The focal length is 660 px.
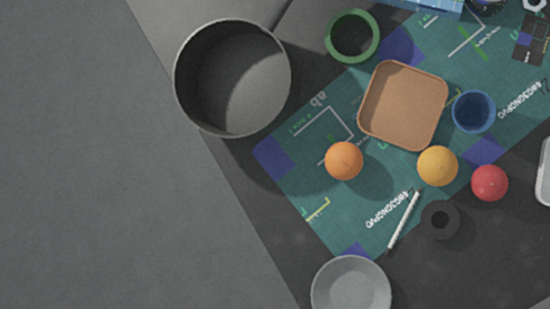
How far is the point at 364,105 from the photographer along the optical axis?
1.17 meters

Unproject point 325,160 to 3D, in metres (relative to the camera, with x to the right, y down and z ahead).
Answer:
(0.088, 0.011, 1.145)

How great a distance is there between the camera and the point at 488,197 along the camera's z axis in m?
1.08

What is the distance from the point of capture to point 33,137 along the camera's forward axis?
6.613 feet

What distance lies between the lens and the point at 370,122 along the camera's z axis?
1.16 metres

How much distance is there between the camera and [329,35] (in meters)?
1.13

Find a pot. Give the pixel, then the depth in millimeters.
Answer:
(241,70), 1210 millimeters

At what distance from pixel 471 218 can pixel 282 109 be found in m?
0.38

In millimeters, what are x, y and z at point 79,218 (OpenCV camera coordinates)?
(-552, 180, 1987)

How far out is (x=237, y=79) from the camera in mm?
1212

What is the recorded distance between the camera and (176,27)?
4.071 ft

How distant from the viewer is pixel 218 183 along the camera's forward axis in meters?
1.90
